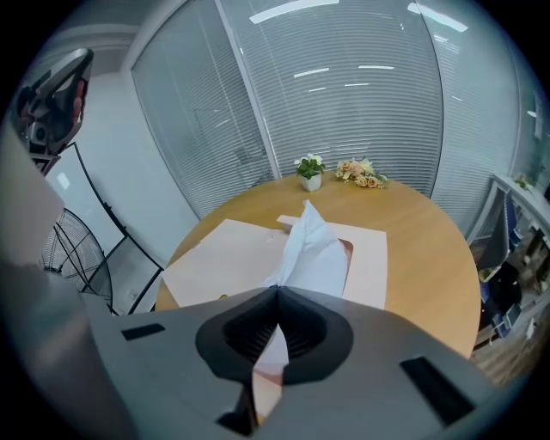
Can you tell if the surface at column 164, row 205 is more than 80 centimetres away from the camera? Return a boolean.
true

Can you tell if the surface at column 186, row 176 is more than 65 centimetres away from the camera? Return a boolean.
true

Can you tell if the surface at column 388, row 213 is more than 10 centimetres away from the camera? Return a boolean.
true

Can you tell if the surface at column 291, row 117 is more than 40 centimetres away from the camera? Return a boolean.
true

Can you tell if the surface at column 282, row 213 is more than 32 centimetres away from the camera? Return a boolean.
true

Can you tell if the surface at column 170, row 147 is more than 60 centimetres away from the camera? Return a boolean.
true

